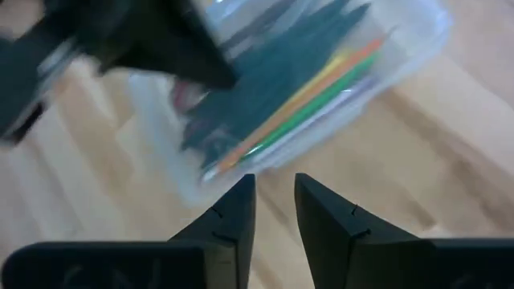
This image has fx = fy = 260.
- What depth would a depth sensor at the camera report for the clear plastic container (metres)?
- ~0.20 metres
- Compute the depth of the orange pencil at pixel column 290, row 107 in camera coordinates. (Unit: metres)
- ~0.22 metres
